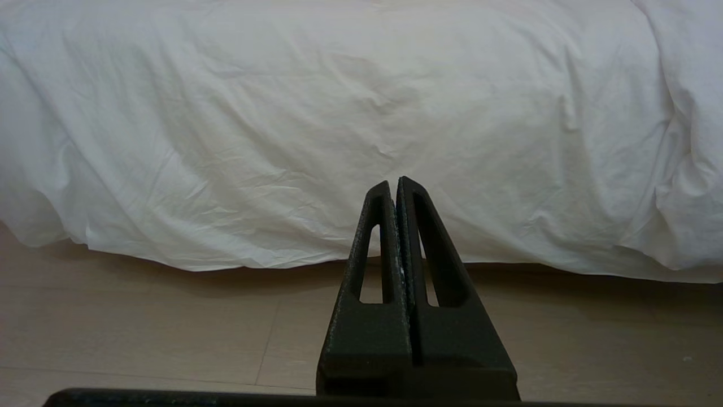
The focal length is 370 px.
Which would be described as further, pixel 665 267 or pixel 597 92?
pixel 665 267

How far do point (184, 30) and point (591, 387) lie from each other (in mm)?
962

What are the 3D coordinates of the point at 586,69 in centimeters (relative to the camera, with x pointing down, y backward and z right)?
(-20.1, -53.5, 32.6)

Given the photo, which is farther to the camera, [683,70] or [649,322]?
[649,322]

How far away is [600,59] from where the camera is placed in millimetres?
534

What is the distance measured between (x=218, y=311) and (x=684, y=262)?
872mm

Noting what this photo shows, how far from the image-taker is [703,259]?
20.89 inches

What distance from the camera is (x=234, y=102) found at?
0.575 metres

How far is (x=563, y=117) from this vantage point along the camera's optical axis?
1.804ft

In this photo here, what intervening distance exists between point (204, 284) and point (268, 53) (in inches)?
22.86

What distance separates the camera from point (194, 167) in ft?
2.027

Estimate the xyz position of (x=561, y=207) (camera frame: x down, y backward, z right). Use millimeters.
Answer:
(0, -603, 326)

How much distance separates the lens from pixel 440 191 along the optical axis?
1.959 ft

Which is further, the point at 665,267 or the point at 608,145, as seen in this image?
the point at 665,267

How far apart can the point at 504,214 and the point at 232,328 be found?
0.607 meters

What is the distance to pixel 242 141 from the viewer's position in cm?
59.1

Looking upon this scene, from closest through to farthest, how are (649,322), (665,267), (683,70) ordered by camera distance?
(683,70) → (665,267) → (649,322)

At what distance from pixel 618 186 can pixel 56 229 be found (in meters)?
1.071

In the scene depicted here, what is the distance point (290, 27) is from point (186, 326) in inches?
25.66

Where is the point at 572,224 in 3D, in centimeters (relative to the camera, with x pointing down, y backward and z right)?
(2.7, -60.8, 34.6)

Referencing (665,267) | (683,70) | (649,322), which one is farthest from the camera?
(649,322)

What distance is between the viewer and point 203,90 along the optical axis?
57.3cm

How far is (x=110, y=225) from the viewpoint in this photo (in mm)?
690
